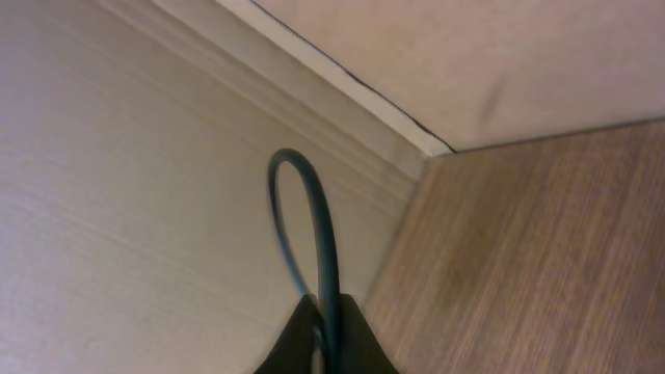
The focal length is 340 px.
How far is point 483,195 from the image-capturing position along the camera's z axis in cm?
27.1

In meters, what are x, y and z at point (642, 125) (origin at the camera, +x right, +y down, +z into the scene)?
(0.182, -0.035, 0.193)

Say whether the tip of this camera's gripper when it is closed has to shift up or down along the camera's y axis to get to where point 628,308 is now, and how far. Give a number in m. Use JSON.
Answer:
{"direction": "down", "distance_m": 0.022}

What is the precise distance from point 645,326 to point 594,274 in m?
0.03

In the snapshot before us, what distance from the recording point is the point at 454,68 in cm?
22.6

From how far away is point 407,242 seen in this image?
0.32 m

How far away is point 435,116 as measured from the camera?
0.30 metres

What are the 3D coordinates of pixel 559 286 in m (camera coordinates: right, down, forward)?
(0.129, 0.056, 0.187)

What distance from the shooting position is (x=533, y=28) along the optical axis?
17.1 centimetres

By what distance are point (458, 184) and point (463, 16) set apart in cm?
15.7

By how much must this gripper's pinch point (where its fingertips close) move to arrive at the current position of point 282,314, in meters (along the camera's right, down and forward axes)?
(-0.042, 0.080, 0.208)

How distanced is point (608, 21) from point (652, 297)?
0.416ft

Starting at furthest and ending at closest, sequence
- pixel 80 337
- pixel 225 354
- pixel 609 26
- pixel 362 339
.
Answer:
1. pixel 225 354
2. pixel 80 337
3. pixel 609 26
4. pixel 362 339

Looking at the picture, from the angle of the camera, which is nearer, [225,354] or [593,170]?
[593,170]

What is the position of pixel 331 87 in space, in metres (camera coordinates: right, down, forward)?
(0.003, -0.093, 0.317)

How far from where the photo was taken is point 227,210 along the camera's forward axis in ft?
0.94

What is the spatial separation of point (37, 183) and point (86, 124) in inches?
2.08

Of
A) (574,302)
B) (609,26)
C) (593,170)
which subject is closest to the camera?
(609,26)

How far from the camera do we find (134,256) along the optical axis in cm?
25.9

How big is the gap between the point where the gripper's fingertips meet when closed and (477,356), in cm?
16.1

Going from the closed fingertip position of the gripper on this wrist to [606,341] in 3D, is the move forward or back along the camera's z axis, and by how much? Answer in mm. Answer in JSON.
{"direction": "forward", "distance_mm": 62}

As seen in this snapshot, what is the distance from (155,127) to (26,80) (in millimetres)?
86

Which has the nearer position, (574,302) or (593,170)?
(574,302)

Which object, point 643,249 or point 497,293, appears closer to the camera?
point 643,249

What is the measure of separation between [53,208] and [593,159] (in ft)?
1.20

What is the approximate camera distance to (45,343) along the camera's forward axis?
0.24 m

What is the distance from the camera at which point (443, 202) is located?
309 millimetres
